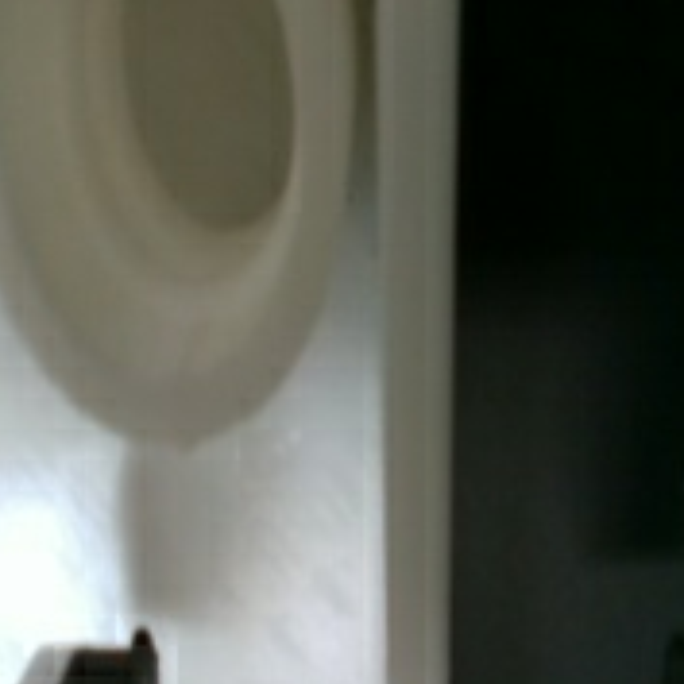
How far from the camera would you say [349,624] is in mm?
98

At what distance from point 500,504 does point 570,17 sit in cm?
4.1

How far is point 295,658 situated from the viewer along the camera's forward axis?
0.328 feet

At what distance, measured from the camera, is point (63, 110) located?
7.6 centimetres

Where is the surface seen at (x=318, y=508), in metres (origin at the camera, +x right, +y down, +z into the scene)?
(-0.004, 0.014, 0.093)

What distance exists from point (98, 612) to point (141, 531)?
0.012 m

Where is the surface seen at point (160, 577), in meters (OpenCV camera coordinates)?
(-0.029, 0.021, 0.098)

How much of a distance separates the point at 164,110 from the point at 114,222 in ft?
0.034

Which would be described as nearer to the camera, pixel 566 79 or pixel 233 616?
pixel 566 79

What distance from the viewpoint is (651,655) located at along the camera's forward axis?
0.317 ft

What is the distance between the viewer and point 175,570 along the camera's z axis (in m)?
0.098

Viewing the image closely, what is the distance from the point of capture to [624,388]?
8.7cm

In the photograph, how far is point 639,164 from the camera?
80 mm

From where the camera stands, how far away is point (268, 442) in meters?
0.091

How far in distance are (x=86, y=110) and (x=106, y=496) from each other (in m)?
0.035

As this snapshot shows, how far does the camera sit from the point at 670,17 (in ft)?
0.249

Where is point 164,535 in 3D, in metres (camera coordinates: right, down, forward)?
(-0.028, 0.017, 0.096)

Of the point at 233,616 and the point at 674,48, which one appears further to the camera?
the point at 233,616

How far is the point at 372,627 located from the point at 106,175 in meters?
0.055
